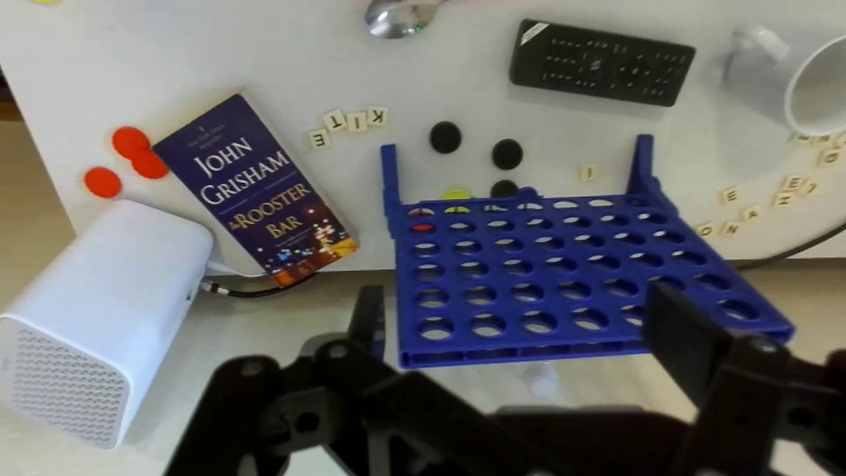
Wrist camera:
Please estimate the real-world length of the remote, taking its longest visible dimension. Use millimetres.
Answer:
164
